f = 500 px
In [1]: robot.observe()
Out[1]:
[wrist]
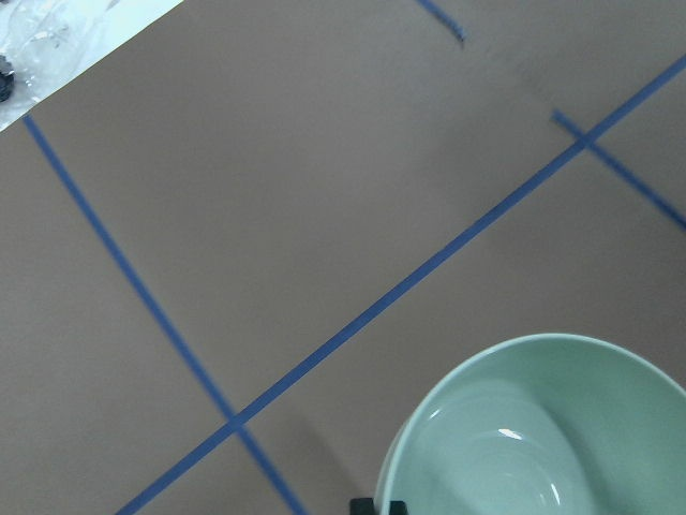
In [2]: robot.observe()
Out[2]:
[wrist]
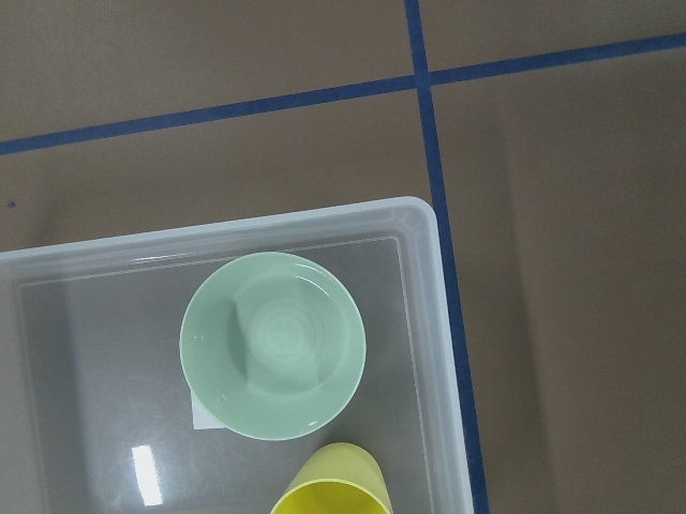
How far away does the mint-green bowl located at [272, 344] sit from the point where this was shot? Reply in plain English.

The mint-green bowl located at [272, 344] sits 35.8 centimetres from the camera.

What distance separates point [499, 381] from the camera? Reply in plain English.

Point [499, 381] lies at roughly 35.2 centimetres from the camera.

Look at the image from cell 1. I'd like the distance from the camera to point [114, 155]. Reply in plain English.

Point [114, 155] sits 50.0 centimetres from the camera.

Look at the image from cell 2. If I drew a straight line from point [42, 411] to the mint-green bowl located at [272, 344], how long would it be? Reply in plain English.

The direct distance between point [42, 411] and the mint-green bowl located at [272, 344] works out to 18.3 centimetres.

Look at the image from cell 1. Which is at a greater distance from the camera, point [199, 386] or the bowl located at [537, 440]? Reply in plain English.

When point [199, 386] and the bowl located at [537, 440] are compared by camera distance, the farther is point [199, 386].

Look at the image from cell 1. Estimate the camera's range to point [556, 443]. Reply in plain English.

The distance from the camera to point [556, 443] comes out to 22.0 centimetres.

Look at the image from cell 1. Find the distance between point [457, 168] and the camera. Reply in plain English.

The distance from the camera to point [457, 168] comes out to 45.3 centimetres.

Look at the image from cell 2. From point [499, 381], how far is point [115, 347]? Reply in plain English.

Point [499, 381] and point [115, 347] are 28.0 centimetres apart.

